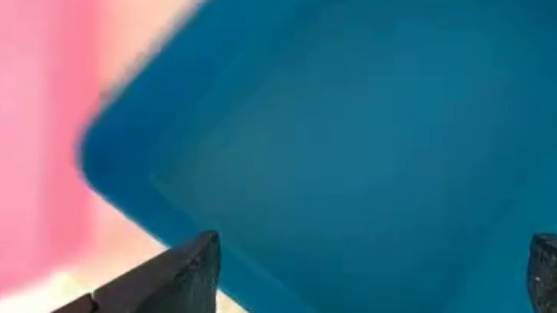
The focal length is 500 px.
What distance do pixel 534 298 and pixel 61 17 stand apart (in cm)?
25.9

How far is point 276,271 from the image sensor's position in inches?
9.70

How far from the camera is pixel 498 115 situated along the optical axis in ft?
0.854

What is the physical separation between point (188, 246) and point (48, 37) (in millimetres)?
213

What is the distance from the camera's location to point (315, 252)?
24.8 cm

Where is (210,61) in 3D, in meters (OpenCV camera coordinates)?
(-0.031, -0.045, 0.238)

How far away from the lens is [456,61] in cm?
26.5

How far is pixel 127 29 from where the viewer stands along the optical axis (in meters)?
0.270

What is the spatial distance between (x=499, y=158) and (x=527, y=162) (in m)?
0.016

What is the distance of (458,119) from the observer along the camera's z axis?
0.260 meters

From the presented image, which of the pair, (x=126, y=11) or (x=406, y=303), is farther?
(x=126, y=11)

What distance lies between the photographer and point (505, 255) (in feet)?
0.800

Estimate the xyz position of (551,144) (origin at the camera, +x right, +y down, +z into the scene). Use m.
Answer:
(0.149, -0.007, 0.257)

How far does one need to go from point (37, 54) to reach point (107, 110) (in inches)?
3.98

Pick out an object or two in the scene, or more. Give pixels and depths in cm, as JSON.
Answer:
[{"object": "empty blue plastic bin", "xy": [412, 110], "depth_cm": 26.1}]

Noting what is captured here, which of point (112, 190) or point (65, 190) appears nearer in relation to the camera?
point (112, 190)

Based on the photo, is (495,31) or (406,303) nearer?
(406,303)

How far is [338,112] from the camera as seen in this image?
26.1 centimetres
